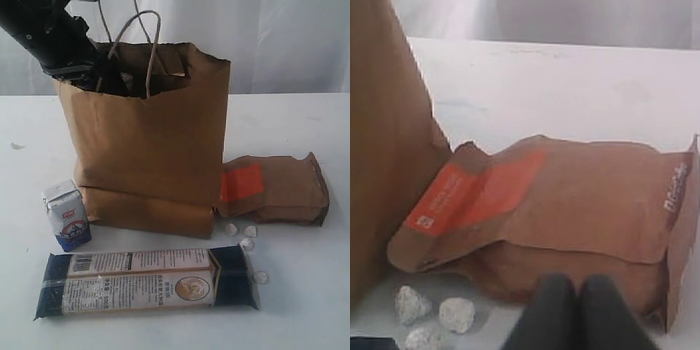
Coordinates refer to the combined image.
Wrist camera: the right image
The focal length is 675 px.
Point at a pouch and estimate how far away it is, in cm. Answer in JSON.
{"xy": [553, 210], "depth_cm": 39.4}
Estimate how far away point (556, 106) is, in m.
0.620
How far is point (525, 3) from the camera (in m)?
0.838
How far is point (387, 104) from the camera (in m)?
0.398
